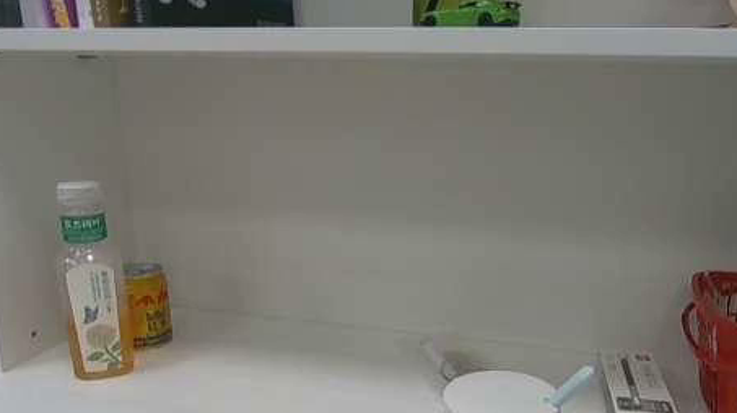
What's the depth of the orange can in this frame in cm?
Answer:
The camera is separated from the orange can by 72.0 cm.
How long is the bottle seen at <93, 298> please in cm?
Answer:
The estimated length of the bottle seen at <93, 298> is 20.2 cm.
From the camera, how far is the bottle seen at <93, 298> in cm?
Answer:
The bottle seen at <93, 298> appears at a camera distance of 64.1 cm.
What's the length of the vector from the orange can seen at <143, 278> to the bottle seen at <93, 298> in cm?
Answer:
The 3D distance between the orange can seen at <143, 278> and the bottle seen at <93, 298> comes to 8.4 cm.
